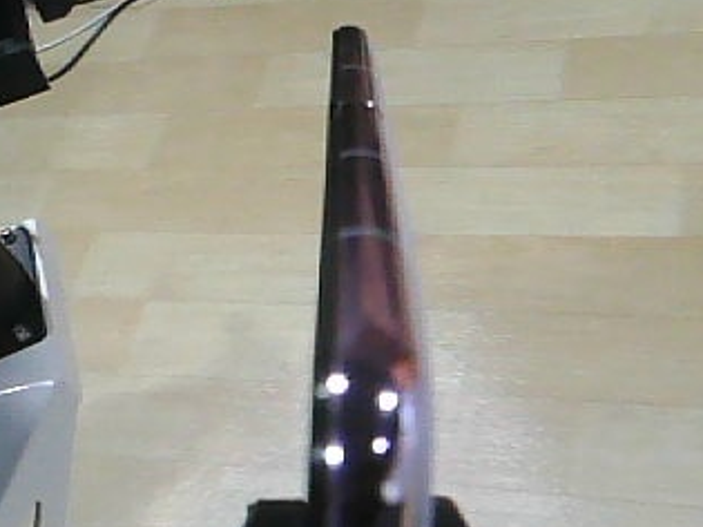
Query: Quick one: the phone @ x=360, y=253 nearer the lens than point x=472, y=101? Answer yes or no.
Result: yes
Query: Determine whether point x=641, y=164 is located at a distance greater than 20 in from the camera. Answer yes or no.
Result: yes
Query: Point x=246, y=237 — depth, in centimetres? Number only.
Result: 162.8
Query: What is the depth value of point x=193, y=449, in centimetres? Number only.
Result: 143.0
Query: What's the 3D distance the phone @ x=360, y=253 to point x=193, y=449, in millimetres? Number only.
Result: 1350
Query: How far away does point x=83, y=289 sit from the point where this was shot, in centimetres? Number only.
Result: 165.3
